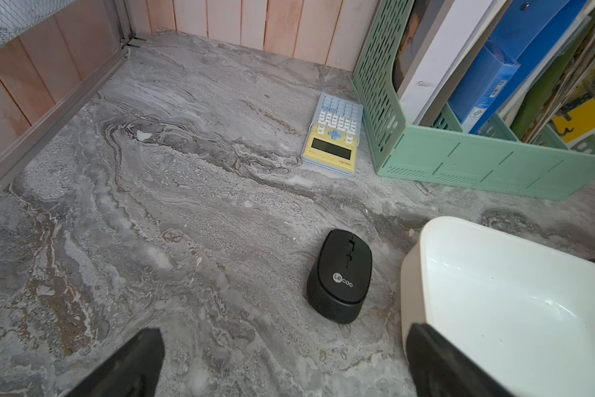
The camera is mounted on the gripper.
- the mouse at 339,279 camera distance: 9.9 inches
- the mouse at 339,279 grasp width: 2.2 inches
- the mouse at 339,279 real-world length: 3.4 inches
